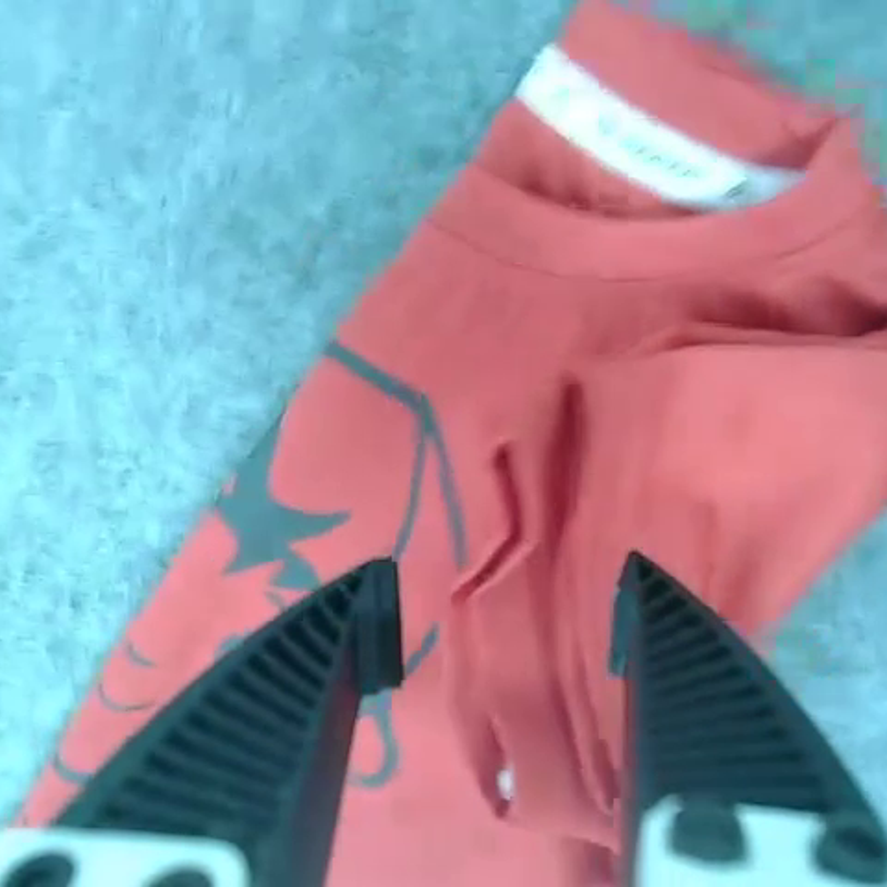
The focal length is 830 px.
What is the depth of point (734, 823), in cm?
7.5
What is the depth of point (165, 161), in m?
0.219
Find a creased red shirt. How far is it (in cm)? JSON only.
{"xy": [655, 370], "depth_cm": 17.8}
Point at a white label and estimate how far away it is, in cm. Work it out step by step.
Pixel: (636, 150)
Edge pixels: (523, 79), (762, 201)
Size in pixels = √((762 - 523)² + (201 - 79)²) = 268 px
True size ≈ 6.3 cm
Depth = focal length · true size / size in pixels = 830 · 6.3 / 268 = 19.5 cm
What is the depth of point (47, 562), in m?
0.234
